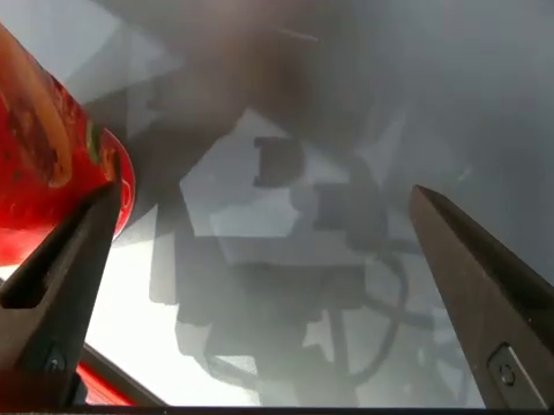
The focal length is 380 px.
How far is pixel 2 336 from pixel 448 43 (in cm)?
24.6

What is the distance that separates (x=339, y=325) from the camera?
0.182 metres

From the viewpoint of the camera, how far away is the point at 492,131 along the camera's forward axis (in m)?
0.218

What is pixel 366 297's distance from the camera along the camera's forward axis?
0.613 feet

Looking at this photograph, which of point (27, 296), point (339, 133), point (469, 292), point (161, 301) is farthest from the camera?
point (339, 133)

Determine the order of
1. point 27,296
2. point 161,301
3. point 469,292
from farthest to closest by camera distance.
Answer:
point 161,301 > point 469,292 > point 27,296

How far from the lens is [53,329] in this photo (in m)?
0.071

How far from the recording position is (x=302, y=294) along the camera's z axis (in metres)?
0.182

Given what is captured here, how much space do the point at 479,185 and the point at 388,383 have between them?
112mm

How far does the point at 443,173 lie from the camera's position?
207 millimetres

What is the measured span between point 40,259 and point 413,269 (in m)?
0.166

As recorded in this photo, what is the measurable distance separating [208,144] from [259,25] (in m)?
0.073

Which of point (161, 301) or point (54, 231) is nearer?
point (54, 231)

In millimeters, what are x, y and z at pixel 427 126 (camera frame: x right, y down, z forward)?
(80, -44, 211)

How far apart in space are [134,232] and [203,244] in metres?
0.034

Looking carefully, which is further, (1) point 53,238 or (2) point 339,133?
(2) point 339,133

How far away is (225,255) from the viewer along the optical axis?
178 millimetres

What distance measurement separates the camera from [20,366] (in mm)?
59

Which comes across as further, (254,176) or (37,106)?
(254,176)

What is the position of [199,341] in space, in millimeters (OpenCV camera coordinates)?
(-36, 62, 171)

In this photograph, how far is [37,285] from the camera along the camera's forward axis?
3.04 inches

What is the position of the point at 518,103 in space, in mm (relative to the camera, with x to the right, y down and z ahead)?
(134, -59, 225)
